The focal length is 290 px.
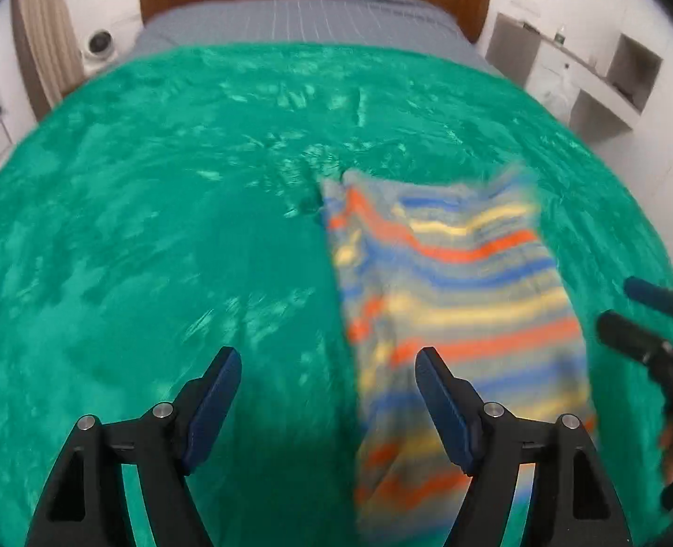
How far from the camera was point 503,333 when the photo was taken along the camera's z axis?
0.14 metres

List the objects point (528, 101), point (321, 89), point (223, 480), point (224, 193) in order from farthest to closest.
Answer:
1. point (528, 101)
2. point (321, 89)
3. point (224, 193)
4. point (223, 480)

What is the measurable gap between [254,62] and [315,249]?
1.643 ft

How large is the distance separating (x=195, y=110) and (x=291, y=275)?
0.974 ft

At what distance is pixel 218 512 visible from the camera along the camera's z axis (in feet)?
0.31

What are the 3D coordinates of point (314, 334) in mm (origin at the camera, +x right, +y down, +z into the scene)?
(-12, 33, 154)

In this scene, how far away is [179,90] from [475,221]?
47.8 centimetres

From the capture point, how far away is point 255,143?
0.26 meters

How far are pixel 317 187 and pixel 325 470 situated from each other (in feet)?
0.64

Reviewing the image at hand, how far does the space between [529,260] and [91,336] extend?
0.975 ft

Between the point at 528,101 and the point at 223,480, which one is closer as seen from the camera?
the point at 223,480

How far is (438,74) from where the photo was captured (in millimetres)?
492

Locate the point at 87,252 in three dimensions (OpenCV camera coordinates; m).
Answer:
(-0.201, -0.018, 0.169)

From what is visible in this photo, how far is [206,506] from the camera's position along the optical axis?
94mm

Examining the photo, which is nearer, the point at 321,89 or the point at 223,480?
the point at 223,480

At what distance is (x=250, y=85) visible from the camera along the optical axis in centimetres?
36.1

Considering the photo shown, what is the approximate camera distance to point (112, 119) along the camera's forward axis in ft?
1.00

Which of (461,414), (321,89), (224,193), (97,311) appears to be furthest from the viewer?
(321,89)

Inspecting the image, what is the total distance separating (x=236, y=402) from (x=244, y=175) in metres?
0.18

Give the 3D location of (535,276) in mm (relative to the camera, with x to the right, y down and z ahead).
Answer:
(133, 1, 160)

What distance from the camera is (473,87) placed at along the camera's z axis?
1.555 feet

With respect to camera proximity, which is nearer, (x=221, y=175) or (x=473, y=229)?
(x=473, y=229)

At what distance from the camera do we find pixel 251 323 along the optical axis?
0.15 m
